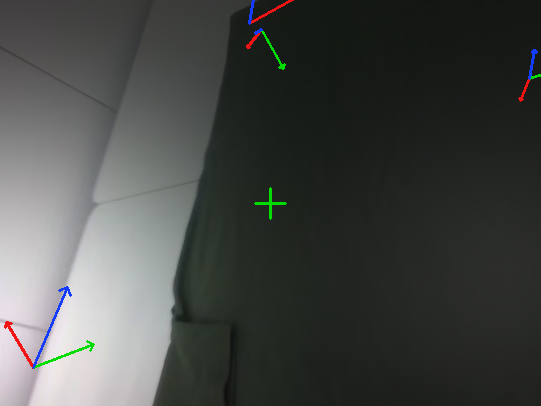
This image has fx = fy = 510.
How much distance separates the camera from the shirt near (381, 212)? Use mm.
407
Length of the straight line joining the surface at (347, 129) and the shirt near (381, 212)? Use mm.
99
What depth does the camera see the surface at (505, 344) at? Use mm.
304
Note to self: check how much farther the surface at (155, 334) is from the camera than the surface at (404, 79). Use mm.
133
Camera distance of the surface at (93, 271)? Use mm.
750
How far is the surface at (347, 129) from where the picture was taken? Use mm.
469
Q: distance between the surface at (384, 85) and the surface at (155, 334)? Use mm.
360
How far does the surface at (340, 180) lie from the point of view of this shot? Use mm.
452
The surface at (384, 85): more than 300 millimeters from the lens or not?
Yes.
